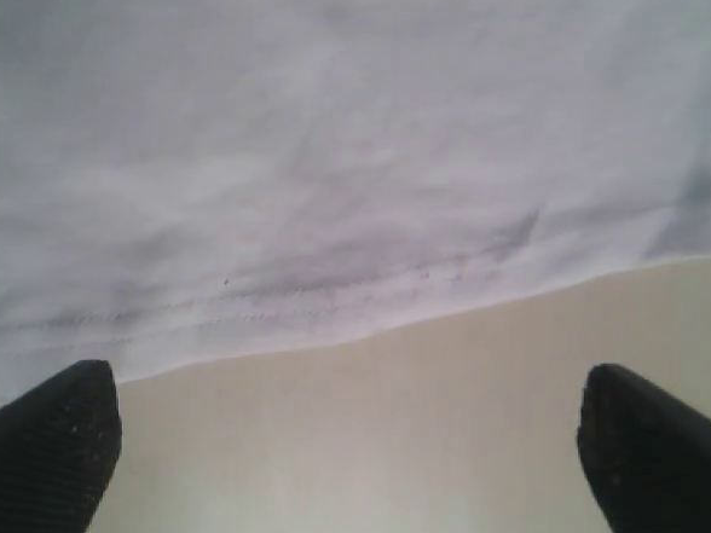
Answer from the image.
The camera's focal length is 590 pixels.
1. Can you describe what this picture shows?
A pale, slightly wrinkled piece of fabric with a stitched edge lies on a plain beige surface, with a dark gripper finger in each lower corner.
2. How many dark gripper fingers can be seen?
There are two dark gripper fingers.
3. What depth would a depth sensor at the camera report for the hem at column 267, row 317, in centimetres?
approximately 19.3 cm
4. how far is it point column 444, row 416 to point column 538, row 224
Give it in centimetres.
approximately 7.8 cm
5. how far is point column 398, row 168 from the hem at column 267, row 317 in real life
Give it in centimetres.
approximately 6.3 cm
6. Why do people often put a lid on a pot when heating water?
A lid keeps heat in, so the water boils sooner.
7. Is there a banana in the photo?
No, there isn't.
8. Camera distance of point column 529, row 152, in centimetres?
approximately 19.4 cm
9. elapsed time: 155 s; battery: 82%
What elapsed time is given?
155 s
